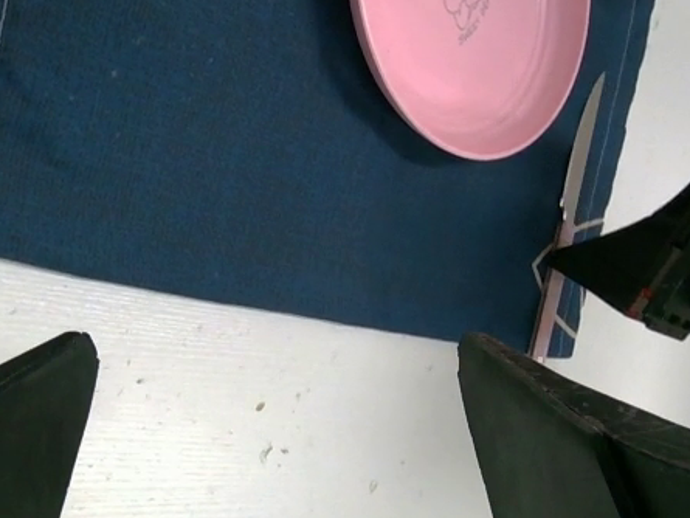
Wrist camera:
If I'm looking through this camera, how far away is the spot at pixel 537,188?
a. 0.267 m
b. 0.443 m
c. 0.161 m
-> b.
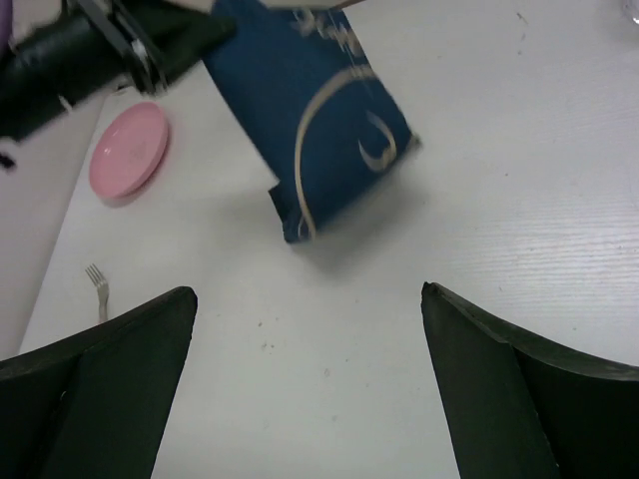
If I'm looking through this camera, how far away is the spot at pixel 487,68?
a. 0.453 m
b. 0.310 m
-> a.
